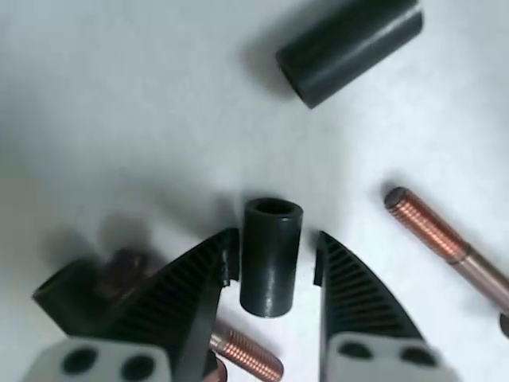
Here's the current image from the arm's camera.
Depth reading at the short black sleeve (inches)? Round it.

4 inches.

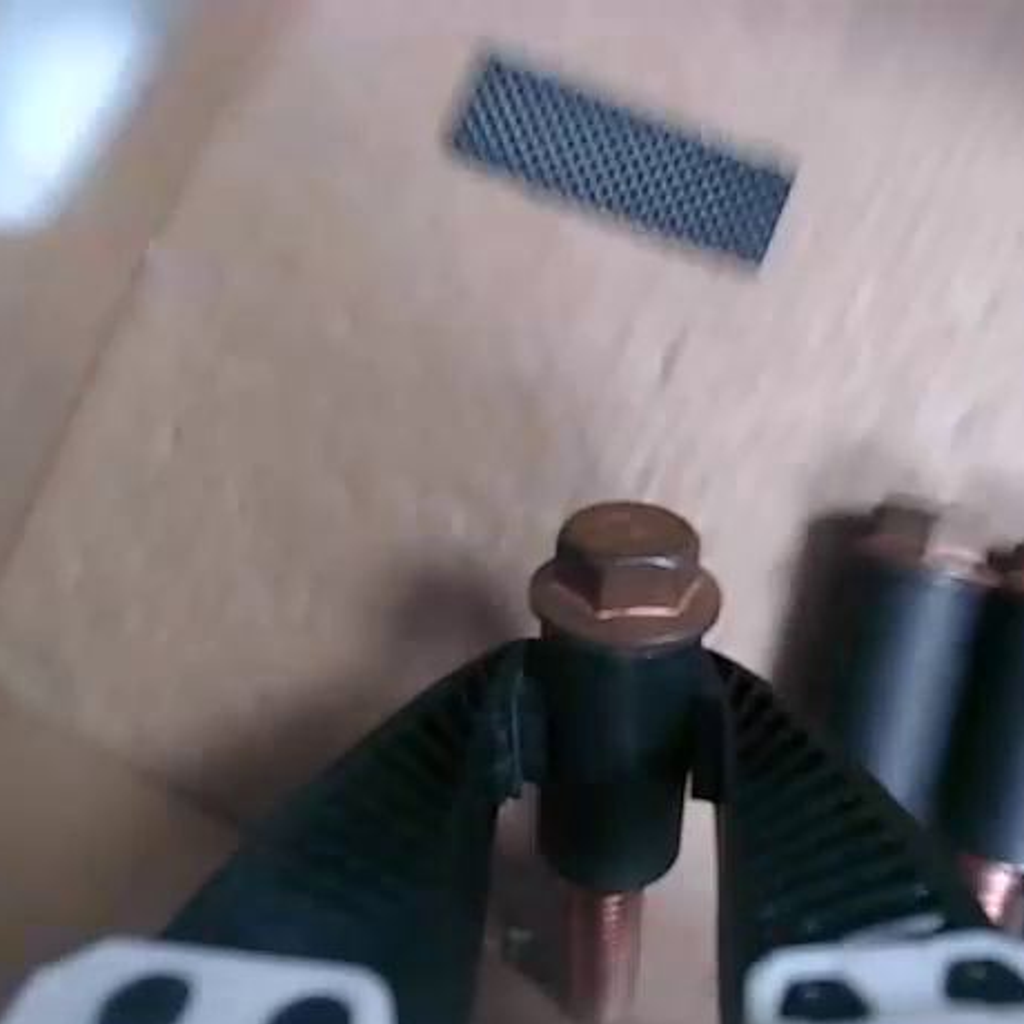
Depth reading at the dark strip (inches)? Round it.

6 inches.

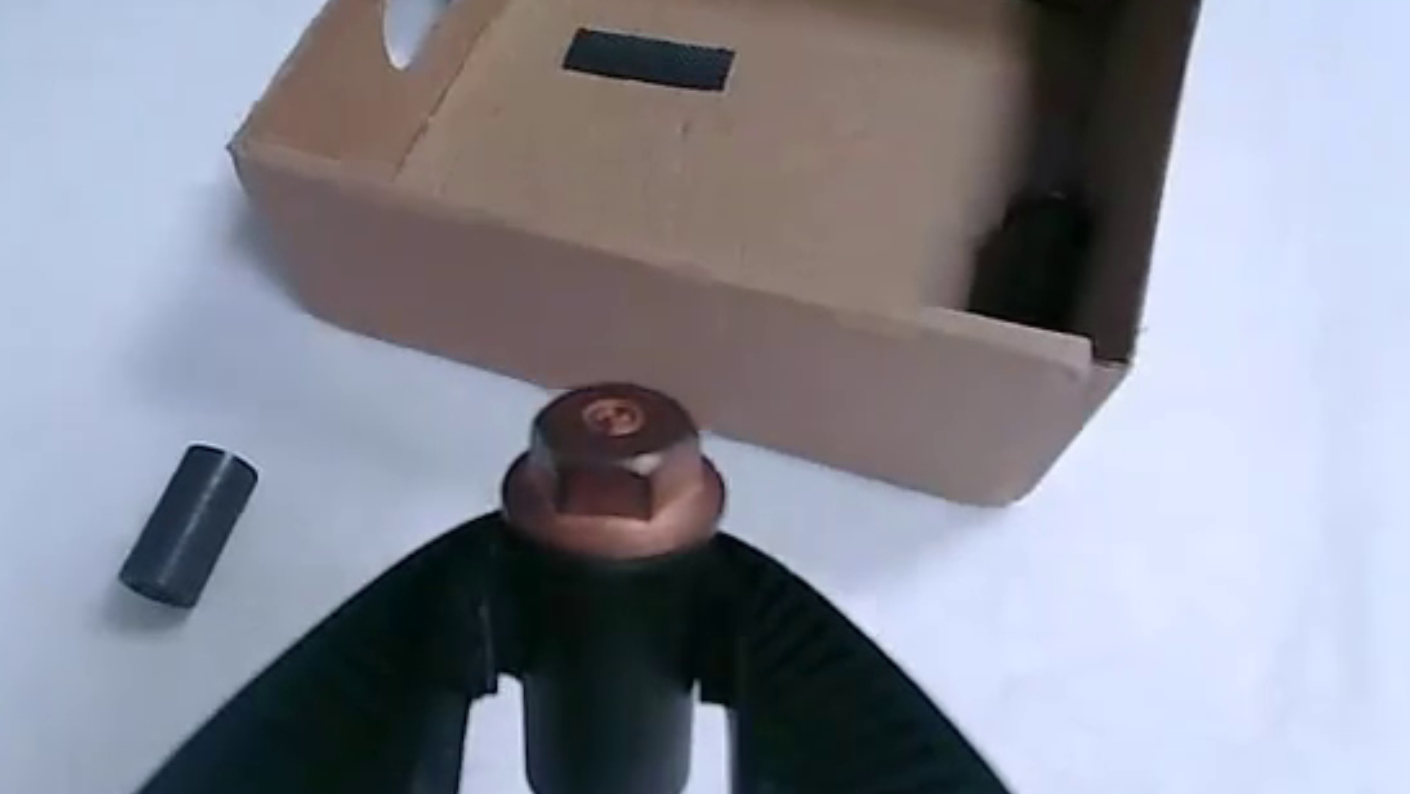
Depth reading at the box (inches)? Round it.

10 inches.

